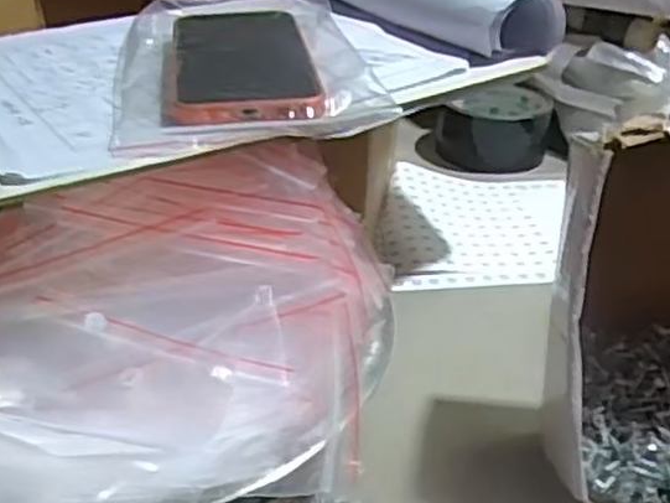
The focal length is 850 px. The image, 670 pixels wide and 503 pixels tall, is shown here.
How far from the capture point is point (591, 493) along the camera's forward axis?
36.0cm

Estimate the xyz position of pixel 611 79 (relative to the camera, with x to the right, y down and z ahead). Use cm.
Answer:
(21.8, -13.6, 67.4)

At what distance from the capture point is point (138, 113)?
1.352 ft

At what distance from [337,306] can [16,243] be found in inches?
6.46

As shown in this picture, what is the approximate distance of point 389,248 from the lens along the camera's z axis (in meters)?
0.556

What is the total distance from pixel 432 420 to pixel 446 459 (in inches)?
0.82

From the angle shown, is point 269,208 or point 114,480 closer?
point 114,480

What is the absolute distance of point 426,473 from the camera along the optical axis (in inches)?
16.10

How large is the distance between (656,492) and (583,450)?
0.033 meters

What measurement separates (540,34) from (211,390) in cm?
29.9

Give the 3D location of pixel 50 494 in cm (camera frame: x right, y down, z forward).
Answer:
(-9.3, 7.9, 27.6)

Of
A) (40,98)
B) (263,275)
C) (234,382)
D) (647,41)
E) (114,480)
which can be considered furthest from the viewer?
(647,41)

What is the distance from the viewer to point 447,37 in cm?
50.6

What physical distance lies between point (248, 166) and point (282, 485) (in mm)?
180

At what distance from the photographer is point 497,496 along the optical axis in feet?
1.353

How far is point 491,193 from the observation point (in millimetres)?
643

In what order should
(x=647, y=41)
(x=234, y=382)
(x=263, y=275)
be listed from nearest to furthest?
(x=234, y=382) < (x=263, y=275) < (x=647, y=41)

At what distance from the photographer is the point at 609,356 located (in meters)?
0.390

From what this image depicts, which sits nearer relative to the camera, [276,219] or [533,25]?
[276,219]

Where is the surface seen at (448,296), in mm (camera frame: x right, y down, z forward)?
(69, 27, 519)

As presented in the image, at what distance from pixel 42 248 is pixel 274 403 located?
0.153 m

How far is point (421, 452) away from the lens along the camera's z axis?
413 millimetres

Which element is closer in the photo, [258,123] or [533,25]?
[258,123]
